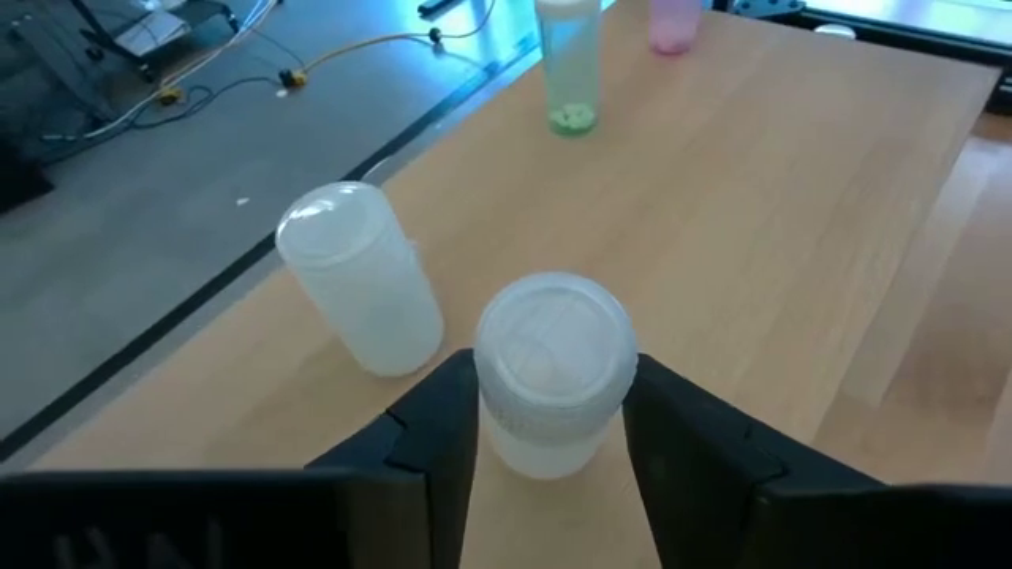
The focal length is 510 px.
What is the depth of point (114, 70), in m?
2.592
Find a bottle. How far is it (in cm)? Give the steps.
Pixel: (571, 95)
Endpoints: (543, 67), (598, 67)
Size in the image = 598 - 543 = 55 px
Real size ~ 2.4 cm
Distance from the camera = focal length * real size / size in the image = 510 * 2.4 / 55 = 22.3 cm
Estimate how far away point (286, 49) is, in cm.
246.0
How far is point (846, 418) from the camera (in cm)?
29.0
